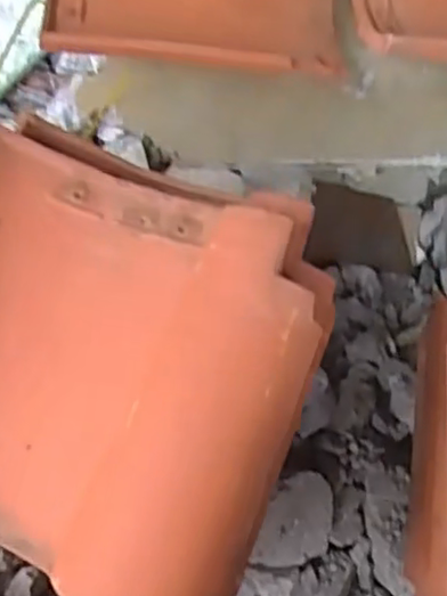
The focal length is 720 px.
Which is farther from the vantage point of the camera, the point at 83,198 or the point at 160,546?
the point at 83,198

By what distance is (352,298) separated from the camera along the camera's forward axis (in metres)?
0.83

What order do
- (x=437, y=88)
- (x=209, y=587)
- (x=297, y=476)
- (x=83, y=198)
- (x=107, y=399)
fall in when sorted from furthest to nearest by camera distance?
1. (x=437, y=88)
2. (x=297, y=476)
3. (x=83, y=198)
4. (x=107, y=399)
5. (x=209, y=587)

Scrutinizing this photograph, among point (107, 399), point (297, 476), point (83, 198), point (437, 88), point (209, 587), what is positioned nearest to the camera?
point (209, 587)

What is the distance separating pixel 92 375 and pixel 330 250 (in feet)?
1.22

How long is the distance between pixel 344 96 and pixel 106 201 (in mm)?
318

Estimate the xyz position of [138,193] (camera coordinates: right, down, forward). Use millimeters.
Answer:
(-71, -87, 619)

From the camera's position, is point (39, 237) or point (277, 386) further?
point (39, 237)

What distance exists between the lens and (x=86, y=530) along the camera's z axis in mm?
548

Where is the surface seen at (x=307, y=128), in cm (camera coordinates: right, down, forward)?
(9.1, -18.3, 79.5)

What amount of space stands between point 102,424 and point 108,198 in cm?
19.4

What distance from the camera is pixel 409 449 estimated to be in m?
0.74

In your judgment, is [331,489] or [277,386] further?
[331,489]

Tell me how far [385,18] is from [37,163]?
450 mm

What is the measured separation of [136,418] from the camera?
1.812 ft

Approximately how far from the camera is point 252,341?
0.53 m

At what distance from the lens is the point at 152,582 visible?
0.51m

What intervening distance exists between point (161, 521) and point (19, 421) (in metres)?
0.15

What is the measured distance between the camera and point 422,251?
889 millimetres

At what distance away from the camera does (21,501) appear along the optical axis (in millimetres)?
586

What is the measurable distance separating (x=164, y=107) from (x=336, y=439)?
402 millimetres

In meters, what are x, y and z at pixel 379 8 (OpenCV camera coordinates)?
(0.178, -0.328, 0.845)

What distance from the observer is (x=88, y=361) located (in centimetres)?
58.8
